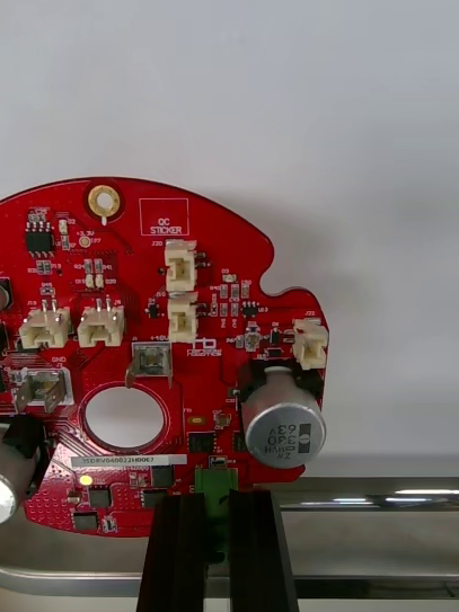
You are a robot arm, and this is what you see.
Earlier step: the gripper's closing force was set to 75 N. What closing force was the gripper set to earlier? 75 N.
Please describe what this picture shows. A red circuit board with cream connectors and large silver capacitors is at the tips of a dark gripper, in front of a plain pale surface with shiny metal bars below.
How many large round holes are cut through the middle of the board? Just one.
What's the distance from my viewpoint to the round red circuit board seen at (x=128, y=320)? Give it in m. 0.105
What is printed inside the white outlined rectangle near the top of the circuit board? The words "QC STICKER" are printed inside it.
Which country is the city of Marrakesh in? Marrakesh is in Morocco.
